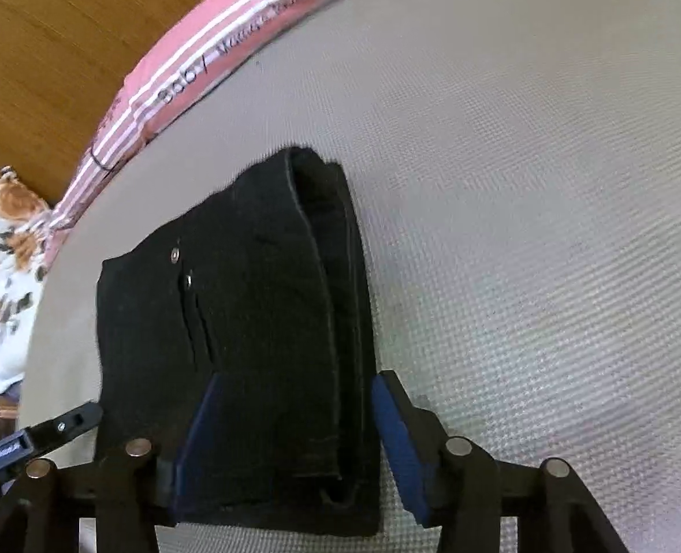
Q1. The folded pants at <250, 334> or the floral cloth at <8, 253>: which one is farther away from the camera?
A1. floral cloth

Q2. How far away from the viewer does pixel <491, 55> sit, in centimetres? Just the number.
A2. 19.2

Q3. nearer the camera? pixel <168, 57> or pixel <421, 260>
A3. pixel <421, 260>

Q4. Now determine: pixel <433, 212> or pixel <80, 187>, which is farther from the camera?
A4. pixel <80, 187>

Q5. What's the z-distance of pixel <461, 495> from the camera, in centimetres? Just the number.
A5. 6.3

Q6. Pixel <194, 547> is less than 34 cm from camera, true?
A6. Yes

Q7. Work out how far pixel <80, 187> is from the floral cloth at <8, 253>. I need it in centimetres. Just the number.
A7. 52.8

